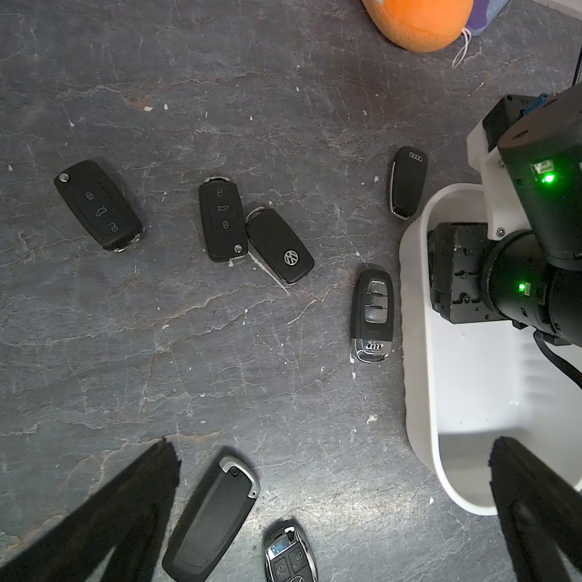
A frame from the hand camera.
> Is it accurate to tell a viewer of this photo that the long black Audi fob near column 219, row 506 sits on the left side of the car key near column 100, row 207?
no
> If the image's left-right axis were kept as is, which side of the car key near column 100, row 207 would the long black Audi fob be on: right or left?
right
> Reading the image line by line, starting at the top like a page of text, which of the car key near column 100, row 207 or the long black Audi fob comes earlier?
the car key
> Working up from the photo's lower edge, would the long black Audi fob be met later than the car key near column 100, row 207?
no
